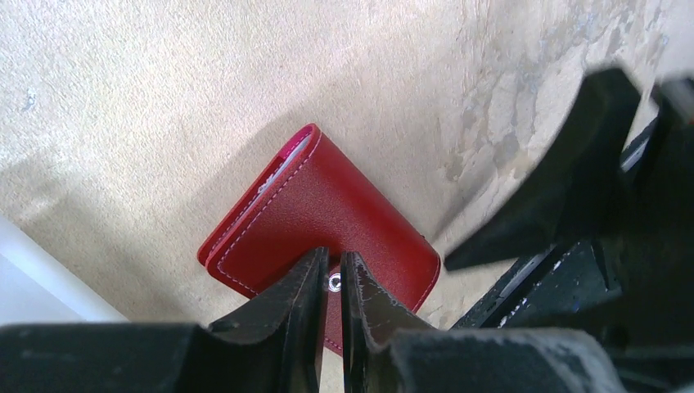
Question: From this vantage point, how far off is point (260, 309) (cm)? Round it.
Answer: About 8cm.

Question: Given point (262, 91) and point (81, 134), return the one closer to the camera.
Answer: Point (81, 134).

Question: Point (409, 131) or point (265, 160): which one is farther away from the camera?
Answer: Point (409, 131).

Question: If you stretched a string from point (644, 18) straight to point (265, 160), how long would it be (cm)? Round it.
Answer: About 31cm.

